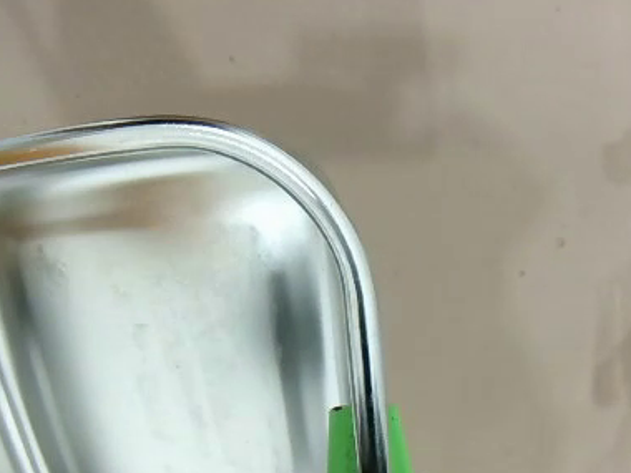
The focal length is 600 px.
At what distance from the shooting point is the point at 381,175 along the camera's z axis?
0.306 m

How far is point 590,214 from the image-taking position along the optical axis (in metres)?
0.299

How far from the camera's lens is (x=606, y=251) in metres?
0.301

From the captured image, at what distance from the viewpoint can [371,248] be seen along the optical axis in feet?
1.029

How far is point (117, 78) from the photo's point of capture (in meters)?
0.308

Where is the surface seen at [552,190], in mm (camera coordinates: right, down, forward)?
(122, -26, 299)

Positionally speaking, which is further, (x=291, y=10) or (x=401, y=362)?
(x=401, y=362)

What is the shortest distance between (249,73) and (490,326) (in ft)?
0.604

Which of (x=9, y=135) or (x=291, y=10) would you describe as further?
(x=9, y=135)

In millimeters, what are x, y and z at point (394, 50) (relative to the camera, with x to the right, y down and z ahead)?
(38, -94, 293)

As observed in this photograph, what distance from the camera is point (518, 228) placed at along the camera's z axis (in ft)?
0.998

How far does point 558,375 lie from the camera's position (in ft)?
1.040

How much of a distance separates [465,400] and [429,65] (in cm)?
18.4

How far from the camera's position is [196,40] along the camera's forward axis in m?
0.301

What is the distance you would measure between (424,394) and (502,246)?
9.4cm

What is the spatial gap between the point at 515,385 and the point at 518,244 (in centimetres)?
8.2

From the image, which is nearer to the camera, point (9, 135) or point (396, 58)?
point (396, 58)

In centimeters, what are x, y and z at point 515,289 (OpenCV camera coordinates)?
(10.7, 2.7, 31.1)

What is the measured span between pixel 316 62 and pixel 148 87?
0.089m

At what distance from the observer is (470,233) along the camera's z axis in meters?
0.307

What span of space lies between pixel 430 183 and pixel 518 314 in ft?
0.283
